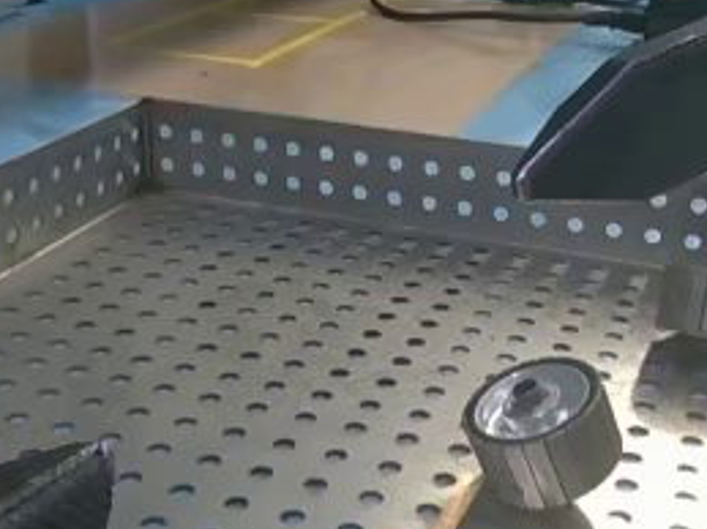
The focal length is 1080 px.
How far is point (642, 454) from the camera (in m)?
0.29
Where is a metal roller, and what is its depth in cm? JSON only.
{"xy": [539, 426], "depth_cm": 26.0}
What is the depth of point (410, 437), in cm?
29.8
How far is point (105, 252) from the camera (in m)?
0.40
